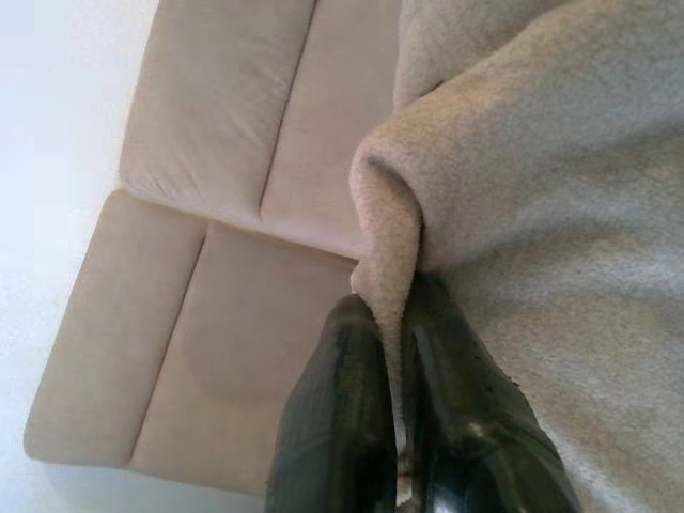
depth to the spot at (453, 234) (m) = 0.08
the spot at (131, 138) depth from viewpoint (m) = 0.57
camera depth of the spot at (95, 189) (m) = 0.83
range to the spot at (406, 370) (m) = 0.07
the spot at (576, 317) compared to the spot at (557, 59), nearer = spot at (557, 59)
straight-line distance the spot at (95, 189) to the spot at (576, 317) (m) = 0.92
